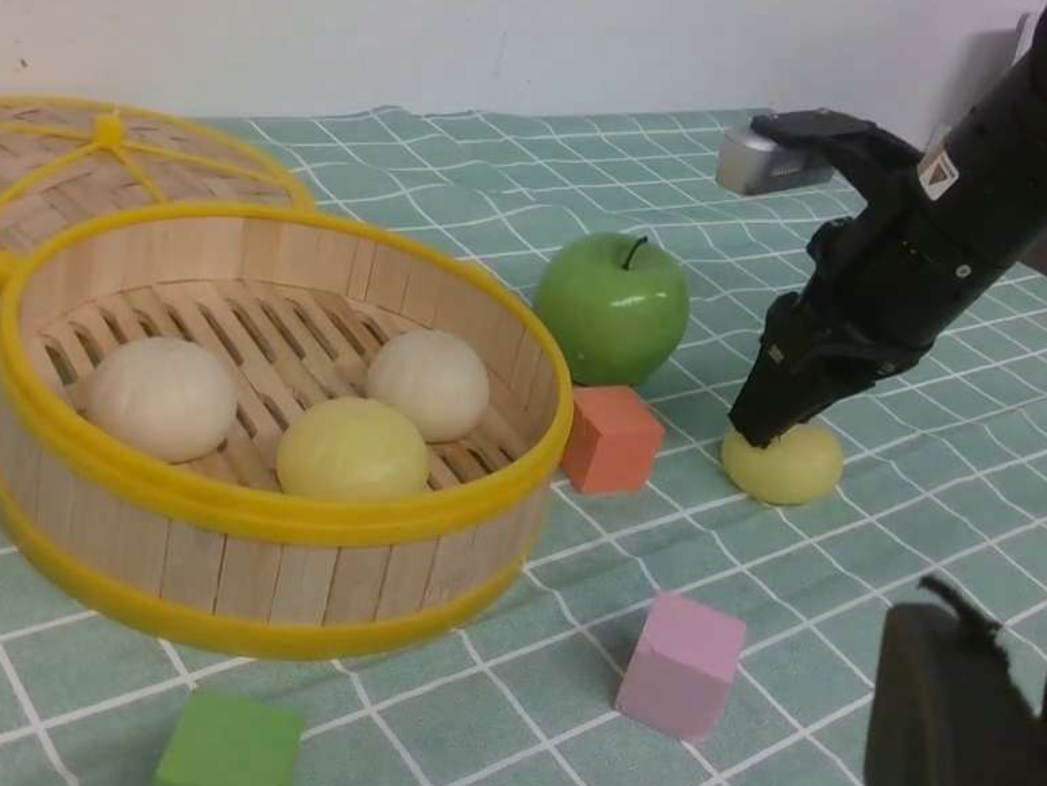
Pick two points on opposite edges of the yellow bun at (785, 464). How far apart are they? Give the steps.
True size: about 5.5 cm
Opposite edges: (723, 469), (842, 461)
Size in pixels = sqrt((842 - 723)^2 + (469 - 461)^2) = 119 px
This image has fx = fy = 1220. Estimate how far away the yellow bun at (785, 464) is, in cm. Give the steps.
Distance from the camera = focal length * true size / size in pixels = 1220 * 5.5 / 119 = 56.4 cm
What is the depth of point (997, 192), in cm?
46.8
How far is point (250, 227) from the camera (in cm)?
56.5
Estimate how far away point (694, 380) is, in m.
0.661
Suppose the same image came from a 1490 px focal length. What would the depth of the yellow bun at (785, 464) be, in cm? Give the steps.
Distance from the camera = focal length * true size / size in pixels = 1490 * 5.5 / 119 = 68.9 cm
